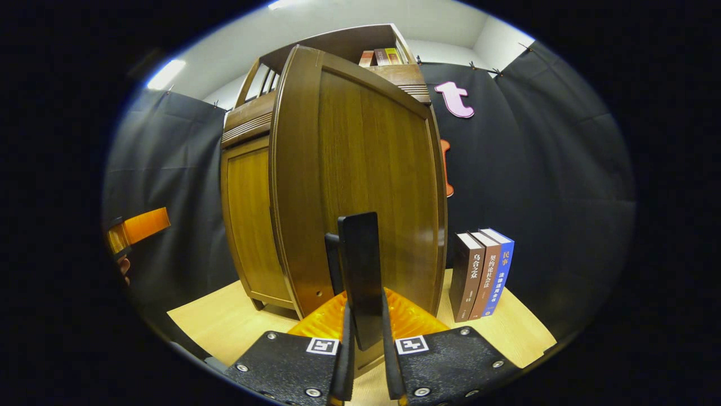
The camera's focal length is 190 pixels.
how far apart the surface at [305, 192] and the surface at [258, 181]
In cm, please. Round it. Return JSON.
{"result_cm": 34}
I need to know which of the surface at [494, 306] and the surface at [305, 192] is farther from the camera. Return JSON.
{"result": "surface at [494, 306]"}
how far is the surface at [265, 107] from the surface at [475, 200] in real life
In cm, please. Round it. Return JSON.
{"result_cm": 95}
